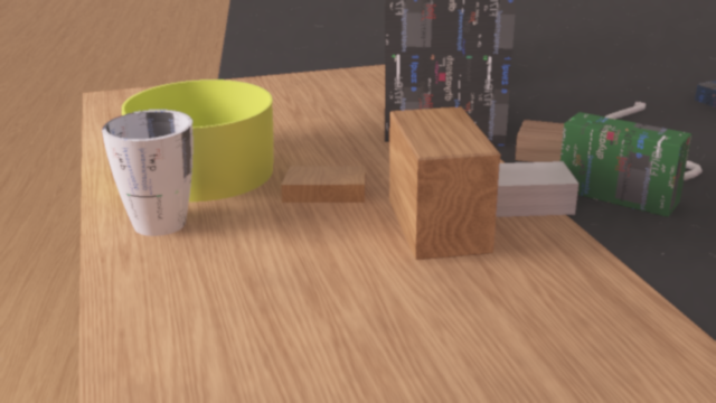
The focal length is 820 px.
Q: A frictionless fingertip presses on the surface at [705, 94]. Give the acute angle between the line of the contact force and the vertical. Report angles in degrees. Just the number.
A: 89
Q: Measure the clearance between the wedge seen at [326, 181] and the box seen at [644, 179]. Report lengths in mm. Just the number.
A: 160
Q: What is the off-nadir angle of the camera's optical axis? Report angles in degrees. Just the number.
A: 64
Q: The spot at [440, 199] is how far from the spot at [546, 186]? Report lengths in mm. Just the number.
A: 114
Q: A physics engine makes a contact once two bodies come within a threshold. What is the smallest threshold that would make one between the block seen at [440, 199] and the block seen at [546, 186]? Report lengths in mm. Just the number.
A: 9
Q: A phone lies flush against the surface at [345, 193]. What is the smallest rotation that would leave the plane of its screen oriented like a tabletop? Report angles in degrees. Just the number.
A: 90
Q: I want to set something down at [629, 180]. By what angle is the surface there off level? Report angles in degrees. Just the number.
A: 90
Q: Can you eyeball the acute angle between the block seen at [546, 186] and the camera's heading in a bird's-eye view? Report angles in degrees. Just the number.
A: 87
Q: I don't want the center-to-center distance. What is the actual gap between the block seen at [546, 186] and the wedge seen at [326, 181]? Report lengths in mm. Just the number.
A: 88
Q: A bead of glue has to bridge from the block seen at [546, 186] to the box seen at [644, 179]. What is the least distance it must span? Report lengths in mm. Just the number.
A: 3
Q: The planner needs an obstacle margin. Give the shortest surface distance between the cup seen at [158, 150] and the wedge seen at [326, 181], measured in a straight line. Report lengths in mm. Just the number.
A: 73
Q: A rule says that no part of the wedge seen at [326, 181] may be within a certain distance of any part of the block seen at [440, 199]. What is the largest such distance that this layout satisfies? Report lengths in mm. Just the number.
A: 20
